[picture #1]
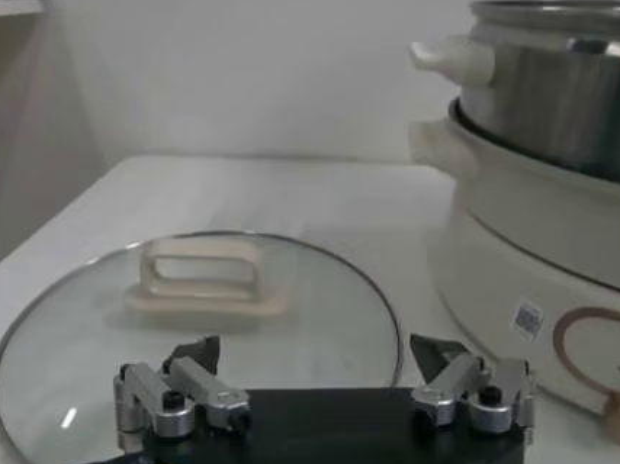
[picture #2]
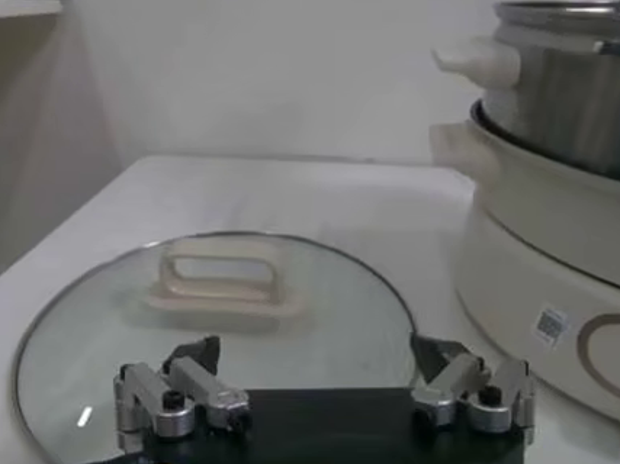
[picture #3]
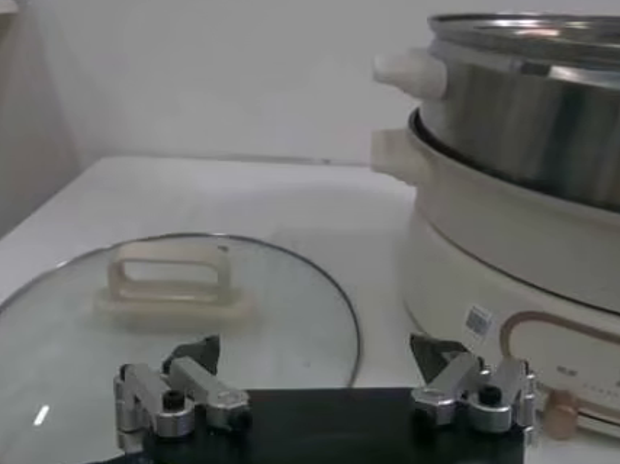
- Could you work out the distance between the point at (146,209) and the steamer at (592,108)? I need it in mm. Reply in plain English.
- The point at (146,209) and the steamer at (592,108) sit about 461 mm from each other.
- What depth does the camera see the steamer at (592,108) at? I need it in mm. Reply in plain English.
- The z-distance from the camera to the steamer at (592,108) is 226 mm.
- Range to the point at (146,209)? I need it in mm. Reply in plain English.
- The point at (146,209) has a depth from the camera of 553 mm.
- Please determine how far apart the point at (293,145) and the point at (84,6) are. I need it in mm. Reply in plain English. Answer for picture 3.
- Going straight from the point at (293,145) to the point at (84,6) covers 329 mm.
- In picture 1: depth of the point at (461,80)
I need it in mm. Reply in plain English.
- The photo places the point at (461,80) at a depth of 296 mm.
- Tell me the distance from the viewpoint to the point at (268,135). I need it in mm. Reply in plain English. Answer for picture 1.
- The point at (268,135) sits 683 mm from the camera.
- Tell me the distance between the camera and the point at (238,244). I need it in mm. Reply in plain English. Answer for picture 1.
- The distance between the lens and the point at (238,244) is 334 mm.
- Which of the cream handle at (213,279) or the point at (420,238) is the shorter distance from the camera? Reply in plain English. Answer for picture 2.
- The cream handle at (213,279) and the point at (420,238) differ in depth, and the closer of them is the cream handle at (213,279).
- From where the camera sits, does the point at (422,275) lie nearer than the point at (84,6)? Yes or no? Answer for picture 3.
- yes
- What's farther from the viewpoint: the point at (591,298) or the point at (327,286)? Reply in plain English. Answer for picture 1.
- From the camera's viewpoint, the farther of the point at (591,298) and the point at (327,286) is the point at (327,286).
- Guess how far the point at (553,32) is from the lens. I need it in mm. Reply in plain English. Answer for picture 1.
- The camera is separated from the point at (553,32) by 242 mm.
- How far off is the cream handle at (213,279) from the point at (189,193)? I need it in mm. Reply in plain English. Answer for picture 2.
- The distance separating the point at (189,193) and the cream handle at (213,279) is roughly 264 mm.
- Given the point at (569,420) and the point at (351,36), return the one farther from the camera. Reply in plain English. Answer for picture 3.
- Looking at the point at (569,420) and the point at (351,36), the one further back is the point at (351,36).
